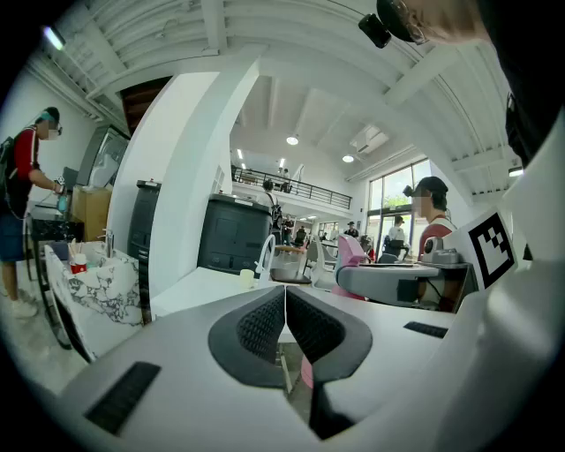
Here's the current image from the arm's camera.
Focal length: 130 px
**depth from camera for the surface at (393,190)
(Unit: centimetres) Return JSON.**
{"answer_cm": 476.8}

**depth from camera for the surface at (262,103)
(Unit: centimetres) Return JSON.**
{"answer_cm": 441.8}

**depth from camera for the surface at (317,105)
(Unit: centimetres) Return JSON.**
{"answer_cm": 389.5}

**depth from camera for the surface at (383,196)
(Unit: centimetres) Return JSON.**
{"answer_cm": 527.3}

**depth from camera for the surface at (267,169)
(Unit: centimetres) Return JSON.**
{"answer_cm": 639.3}

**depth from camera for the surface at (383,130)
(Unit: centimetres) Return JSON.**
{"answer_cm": 372.2}

